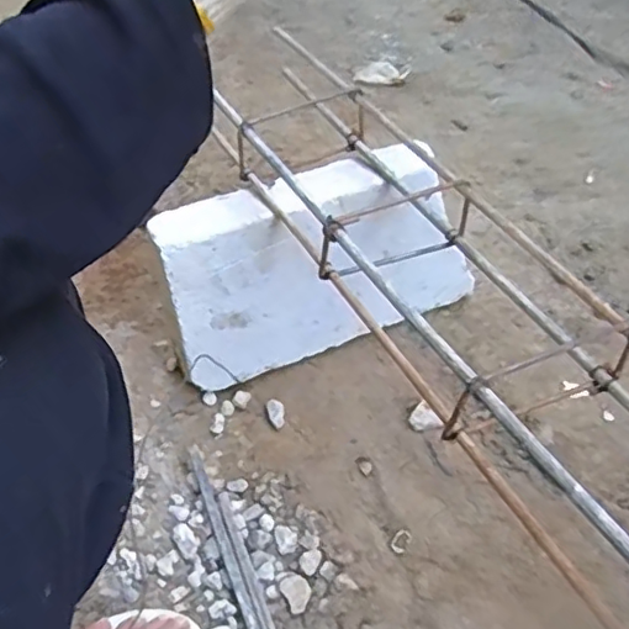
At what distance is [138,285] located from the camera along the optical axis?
0.936m

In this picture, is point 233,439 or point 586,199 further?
point 586,199

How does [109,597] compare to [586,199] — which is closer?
[109,597]

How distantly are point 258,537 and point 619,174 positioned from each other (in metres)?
0.786

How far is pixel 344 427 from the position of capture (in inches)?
29.99

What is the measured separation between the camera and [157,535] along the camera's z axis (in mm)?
655

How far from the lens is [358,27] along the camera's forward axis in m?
1.469

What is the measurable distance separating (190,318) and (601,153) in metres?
0.744

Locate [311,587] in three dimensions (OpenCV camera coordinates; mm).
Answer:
(-3, 243, 628)

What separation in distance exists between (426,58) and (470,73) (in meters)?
0.112

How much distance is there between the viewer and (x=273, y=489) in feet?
2.305

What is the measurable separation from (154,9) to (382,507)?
52.1 centimetres

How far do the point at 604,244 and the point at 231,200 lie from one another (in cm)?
54.3

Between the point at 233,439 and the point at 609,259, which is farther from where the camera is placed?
the point at 609,259

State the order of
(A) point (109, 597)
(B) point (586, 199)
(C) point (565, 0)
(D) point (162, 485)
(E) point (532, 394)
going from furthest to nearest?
(C) point (565, 0), (B) point (586, 199), (E) point (532, 394), (D) point (162, 485), (A) point (109, 597)

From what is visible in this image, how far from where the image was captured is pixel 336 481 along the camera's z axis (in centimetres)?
71.4

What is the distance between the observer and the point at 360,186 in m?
0.717

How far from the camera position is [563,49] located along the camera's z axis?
1304 millimetres

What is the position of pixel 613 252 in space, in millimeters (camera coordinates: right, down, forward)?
(402, -84, 951)

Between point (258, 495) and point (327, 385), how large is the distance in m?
0.163

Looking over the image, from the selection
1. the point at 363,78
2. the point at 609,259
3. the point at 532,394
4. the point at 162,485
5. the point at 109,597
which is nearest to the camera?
the point at 109,597

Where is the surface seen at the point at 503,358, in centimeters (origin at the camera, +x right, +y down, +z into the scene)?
(21.4, 4.9, 79.9)

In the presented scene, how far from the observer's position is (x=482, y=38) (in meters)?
1.390
